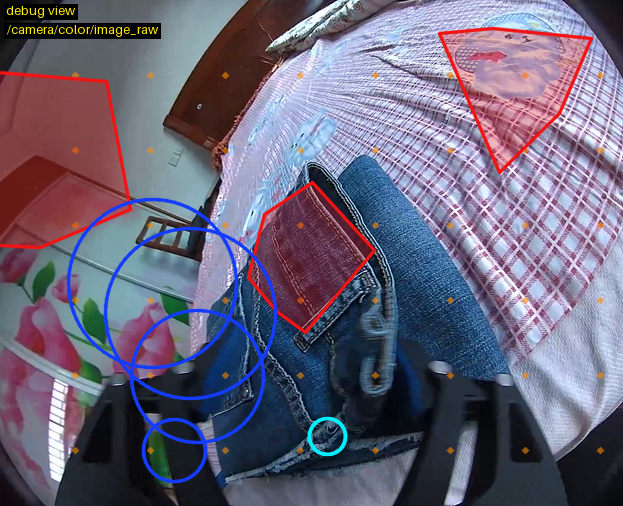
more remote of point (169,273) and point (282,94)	Point (169,273).
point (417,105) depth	17.2 cm.
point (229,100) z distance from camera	140.0 cm.
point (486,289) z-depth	9.4 cm.
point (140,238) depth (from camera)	131.2 cm.
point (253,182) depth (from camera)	54.4 cm.
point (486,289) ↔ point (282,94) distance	100.7 cm.
